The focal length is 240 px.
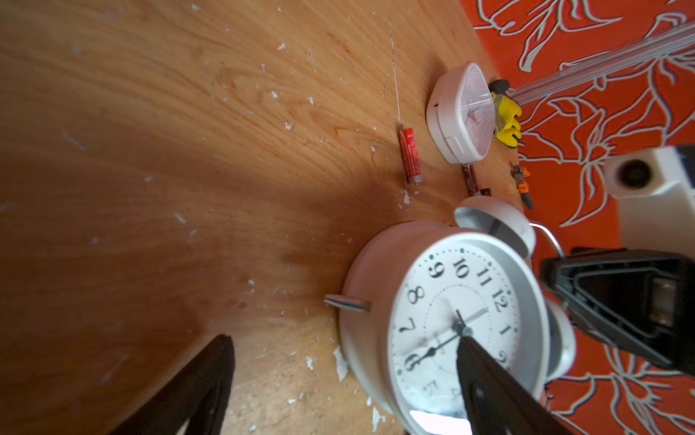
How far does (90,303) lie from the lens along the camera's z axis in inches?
3.22

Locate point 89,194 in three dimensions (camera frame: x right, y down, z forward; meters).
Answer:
(-0.091, -0.005, 0.085)

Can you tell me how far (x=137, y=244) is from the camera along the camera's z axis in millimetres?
92

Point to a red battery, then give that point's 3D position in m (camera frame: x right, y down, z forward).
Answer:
(411, 156), at (0.056, -0.047, 0.227)

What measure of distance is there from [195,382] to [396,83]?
255 millimetres

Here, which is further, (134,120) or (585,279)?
(585,279)

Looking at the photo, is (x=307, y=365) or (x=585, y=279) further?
(x=585, y=279)

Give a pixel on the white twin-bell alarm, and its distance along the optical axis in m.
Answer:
[433,301], 0.139 m

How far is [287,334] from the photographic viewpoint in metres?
0.130

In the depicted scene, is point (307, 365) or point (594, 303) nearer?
point (307, 365)

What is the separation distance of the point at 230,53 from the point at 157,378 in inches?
5.52

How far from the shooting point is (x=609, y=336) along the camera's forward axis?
17.1 centimetres

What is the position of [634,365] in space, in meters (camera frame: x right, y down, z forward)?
(0.594, 0.306, 0.511)

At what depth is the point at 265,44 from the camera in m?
0.142

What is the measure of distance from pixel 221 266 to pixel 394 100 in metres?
0.202

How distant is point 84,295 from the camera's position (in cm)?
8.1

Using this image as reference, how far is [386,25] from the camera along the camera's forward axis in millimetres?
242

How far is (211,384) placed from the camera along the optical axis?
8.0 cm

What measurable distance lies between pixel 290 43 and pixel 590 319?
10.45 inches
